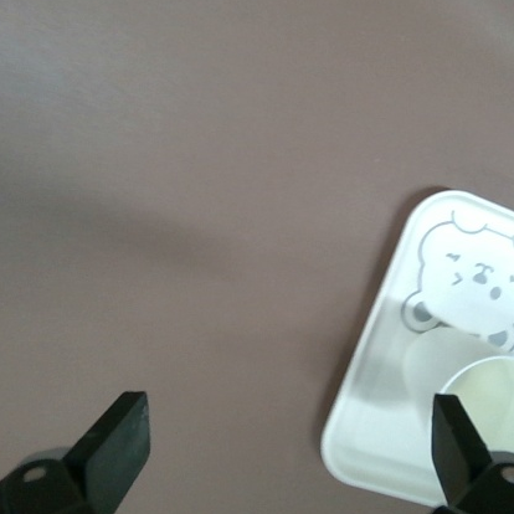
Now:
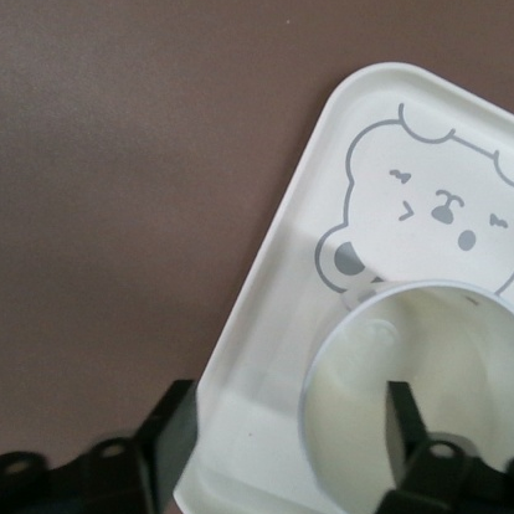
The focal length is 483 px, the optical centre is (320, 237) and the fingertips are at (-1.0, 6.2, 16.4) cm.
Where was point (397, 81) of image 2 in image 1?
[451, 199]
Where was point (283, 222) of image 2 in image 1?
[382, 294]
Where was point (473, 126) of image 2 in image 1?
[499, 221]
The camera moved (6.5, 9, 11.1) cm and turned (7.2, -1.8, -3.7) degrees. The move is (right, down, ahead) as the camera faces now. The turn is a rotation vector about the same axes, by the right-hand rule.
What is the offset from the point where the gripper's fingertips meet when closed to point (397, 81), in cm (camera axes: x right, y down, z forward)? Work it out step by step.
Match in image 1: (451, 199)
Lens distortion: small
Corrected for the turn = (451, 199) rotated by (-7.2, 1.8, 3.7) degrees = (468, 269)
Shift in y = 269 - 81 = 188 px
Pixels from centre = 269 - 237 = 32 px
Depth = (focal length * move down - pixels from centre * move ahead) / shift = (483 * 9 - 32 * 11.1) / 188 = (4347 - 355.2) / 188 = 3991.8 / 188 = 21.2 cm
Right of the camera = (x - centre x) * depth / focal length = (397 - 320) * 21.2 / 483 = 3.4 cm
Down from the camera = (y - centre y) * depth / focal length = (81 - 237) * 21.2 / 483 = -6.8 cm
From the fingertips = (right, down, depth) - fingertips = (3.4, -6.8, 21.2) - (-1.0, 6.2, 16.4) = (4.4, -13.0, 4.8) cm
Is that point where the fingertips would close? no
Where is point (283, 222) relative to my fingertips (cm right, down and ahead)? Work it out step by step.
Match in image 1: (382, 294)
Lens distortion: small
Corrected for the turn = (382, 294) rotated by (-7.2, 1.8, 3.7) degrees = (393, 362)
Shift in y = 362 - 222 = 140 px
Pixels from centre = 362 - 237 = 125 px
Depth = (focal length * move down - pixels from centre * move ahead) / shift = (483 * 9 - 125 * 11.1) / 140 = (4347 - 1387.5) / 140 = 2959.5 / 140 = 21.1 cm
Right of the camera = (x - centre x) * depth / focal length = (283 - 320) * 21.1 / 483 = -1.6 cm
Down from the camera = (y - centre y) * depth / focal length = (222 - 237) * 21.1 / 483 = -0.7 cm
From the fingertips = (right, down, depth) - fingertips = (-1.6, -0.7, 21.1) - (-1.0, 6.2, 16.4) = (-0.6, -6.9, 4.7) cm
Is that point where the fingertips would close? no
